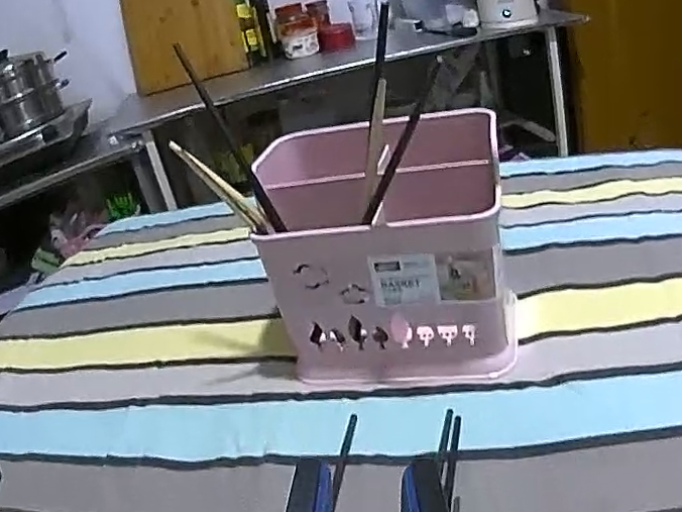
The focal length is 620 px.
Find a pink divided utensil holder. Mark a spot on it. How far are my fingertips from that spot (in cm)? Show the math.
Where the fingertips would meet: at (366, 495), depth ≈ 12.9 cm
Pink divided utensil holder: at (407, 299), depth ≈ 36.2 cm
Ahead = object depth - fingertip depth = 36.2 - 12.9 = 23.3 cm
Right of the fingertips ≈ 2.6 cm
Down from the fingertips ≈ -5.1 cm
Straight-line distance = √(ahead² + right² + down²) = √(23.3² + 2.6² + (-5.1)²) = 24.0 cm
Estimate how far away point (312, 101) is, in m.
1.676
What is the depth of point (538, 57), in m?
1.605
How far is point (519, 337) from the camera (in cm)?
39.9
